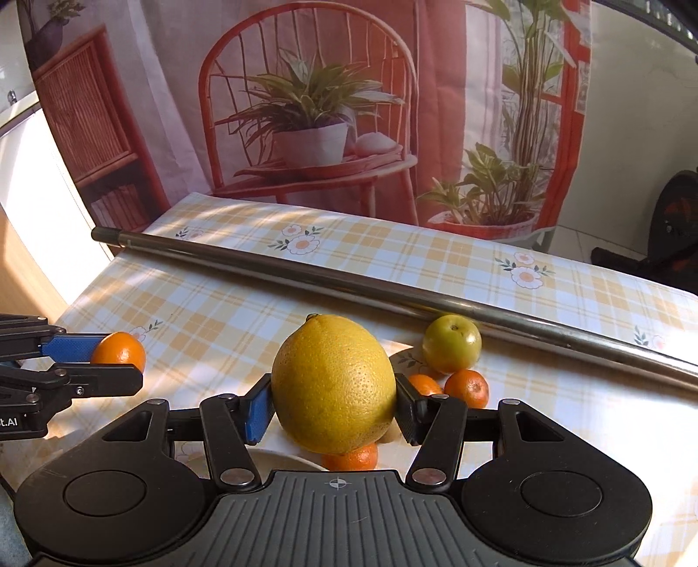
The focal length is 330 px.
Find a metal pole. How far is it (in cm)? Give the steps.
Location: (396, 298)
Endpoints: (394, 312), (401, 284)
Apparent size = √((401 − 394)² + (312 − 284)²) = 29 px
Actual size ≈ 2.6 cm
Distance from the camera = focal length × actual size / apparent size = 330 × 2.6 / 29 = 29.6 cm
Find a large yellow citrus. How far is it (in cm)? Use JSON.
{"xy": [333, 378], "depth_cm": 11.1}
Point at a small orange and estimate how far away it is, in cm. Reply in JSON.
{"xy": [120, 347], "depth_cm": 15.9}
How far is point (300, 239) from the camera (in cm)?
40.7
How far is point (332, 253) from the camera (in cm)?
38.1
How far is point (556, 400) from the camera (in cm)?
21.7
